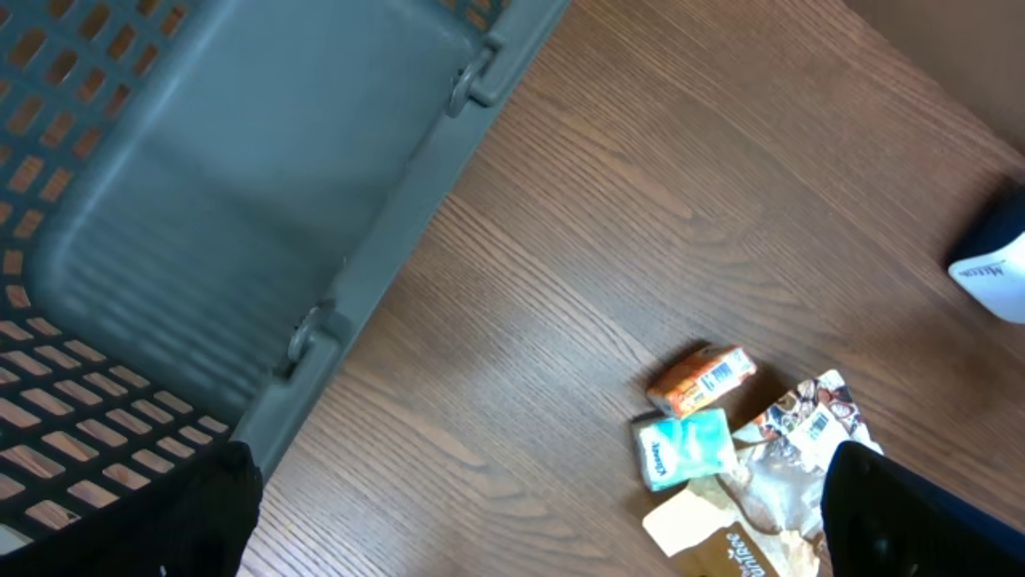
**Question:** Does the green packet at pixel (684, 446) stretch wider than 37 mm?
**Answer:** yes

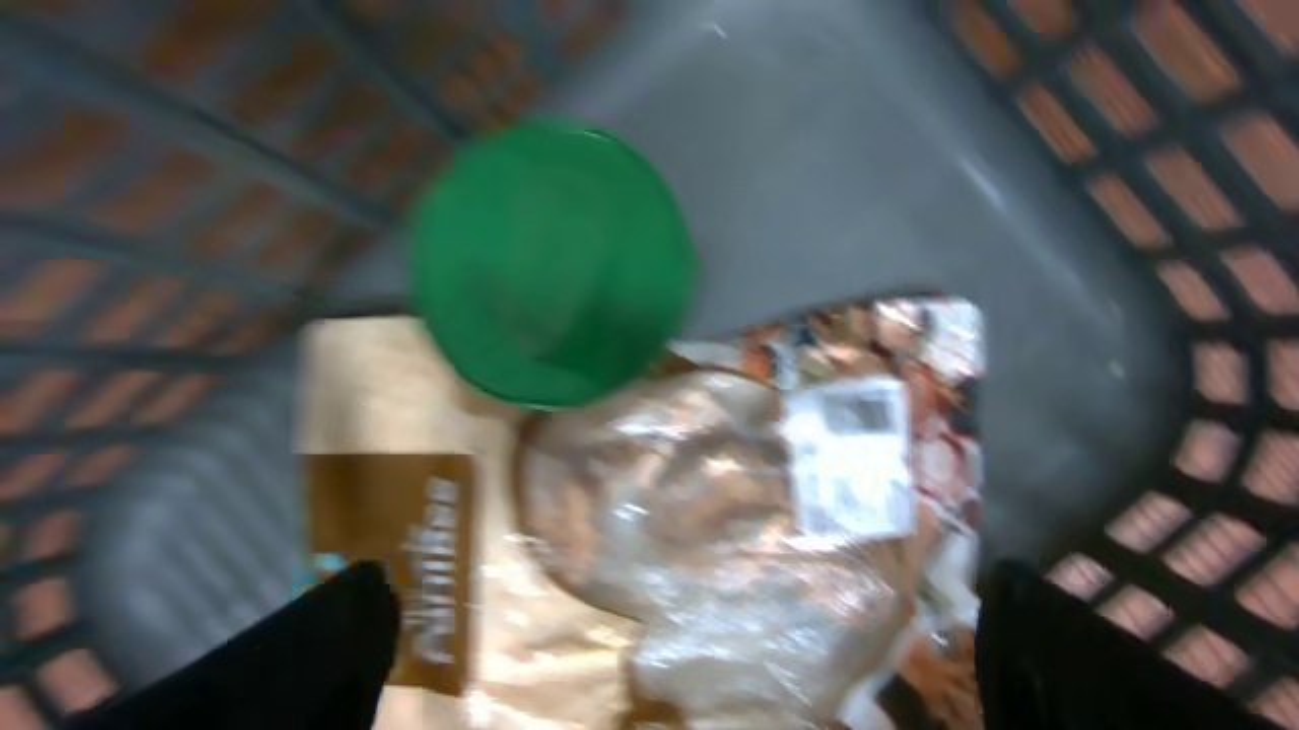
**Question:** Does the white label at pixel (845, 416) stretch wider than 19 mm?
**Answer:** yes

